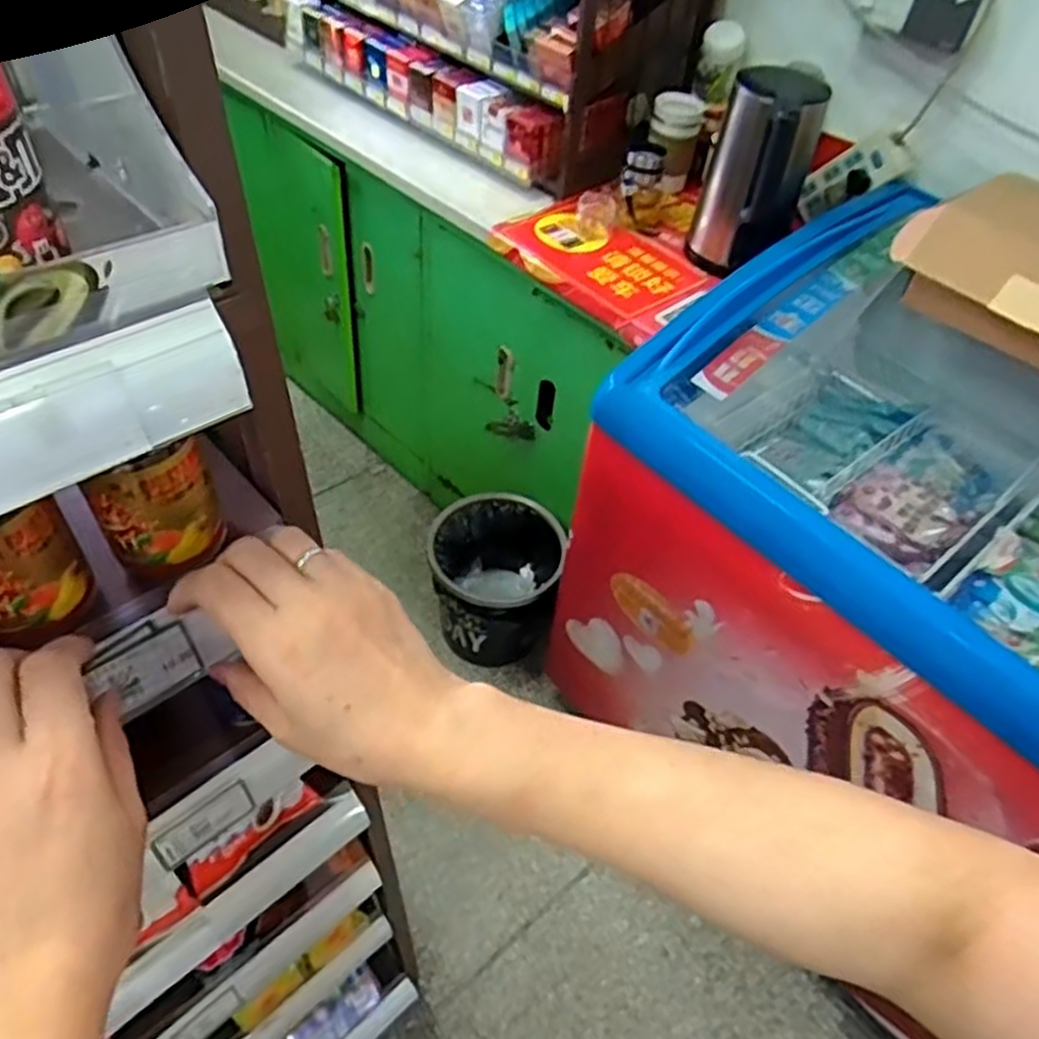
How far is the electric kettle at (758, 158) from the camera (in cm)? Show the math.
Edges: (788, 66), (724, 276)
Actual size ≈ 31.2 cm
Apparent size = √((788 − 724)² + (276 − 66)²) = 220 px
Focal length ≈ 770 px
Depth = focal length × actual size / apparent size = 770 × 31.2 / 220 = 109.2 cm
